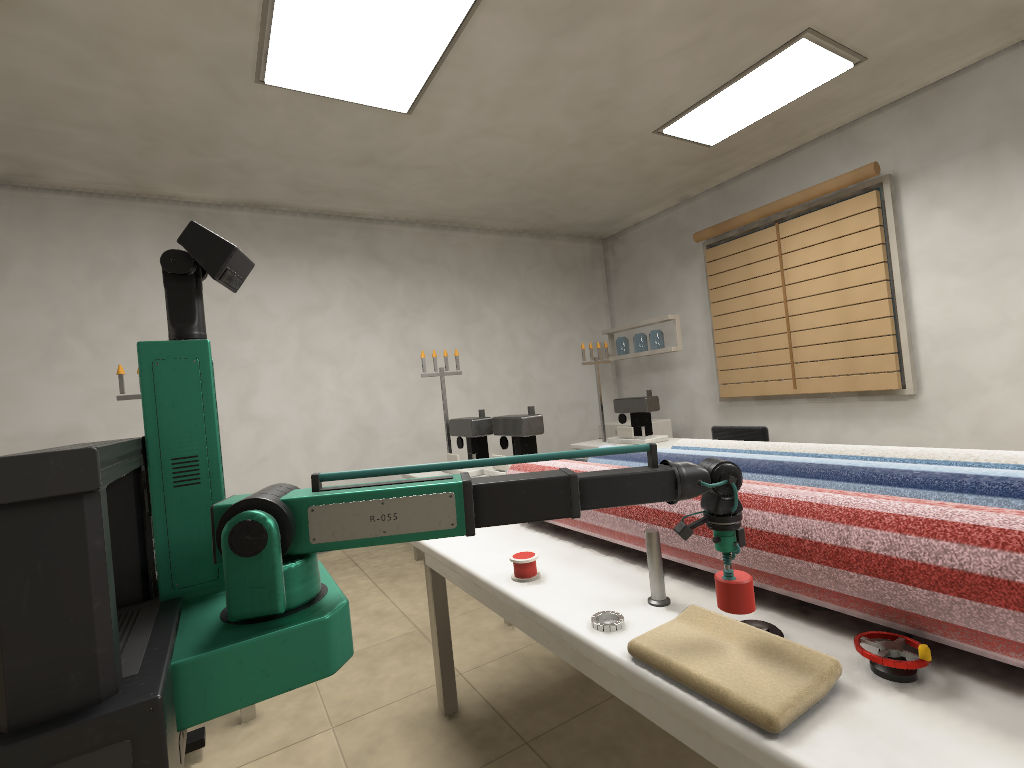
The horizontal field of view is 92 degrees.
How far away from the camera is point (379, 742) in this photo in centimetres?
197.4

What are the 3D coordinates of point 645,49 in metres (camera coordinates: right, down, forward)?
(0.800, -2.003, 2.955)

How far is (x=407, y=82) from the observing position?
2989 mm

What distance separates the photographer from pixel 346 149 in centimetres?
374.8

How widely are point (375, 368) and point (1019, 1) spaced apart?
5.313 meters

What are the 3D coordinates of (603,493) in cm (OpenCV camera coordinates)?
(16.3, 19.5, 88.0)

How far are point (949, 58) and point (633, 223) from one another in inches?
126.74

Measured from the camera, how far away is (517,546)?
1.796m

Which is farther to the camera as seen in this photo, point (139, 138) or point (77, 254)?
point (77, 254)

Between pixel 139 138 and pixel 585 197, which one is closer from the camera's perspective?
pixel 139 138

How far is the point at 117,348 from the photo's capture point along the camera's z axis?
4.030 meters

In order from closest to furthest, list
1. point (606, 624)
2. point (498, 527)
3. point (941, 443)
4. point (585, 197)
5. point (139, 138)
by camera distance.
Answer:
1. point (606, 624)
2. point (498, 527)
3. point (139, 138)
4. point (941, 443)
5. point (585, 197)

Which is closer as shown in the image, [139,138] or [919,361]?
[139,138]

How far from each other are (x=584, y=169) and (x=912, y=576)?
14.153 ft

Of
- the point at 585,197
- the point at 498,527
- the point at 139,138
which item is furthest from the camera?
the point at 585,197

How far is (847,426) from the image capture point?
4.329m

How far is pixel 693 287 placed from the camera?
18.324 feet

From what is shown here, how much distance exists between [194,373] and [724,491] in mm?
992

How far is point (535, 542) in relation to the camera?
182.1cm

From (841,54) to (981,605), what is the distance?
372.6 cm

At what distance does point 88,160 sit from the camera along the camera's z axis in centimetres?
354.0

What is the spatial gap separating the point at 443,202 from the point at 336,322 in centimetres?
161.0

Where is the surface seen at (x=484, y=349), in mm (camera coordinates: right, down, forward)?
(-321, -403, 5758)
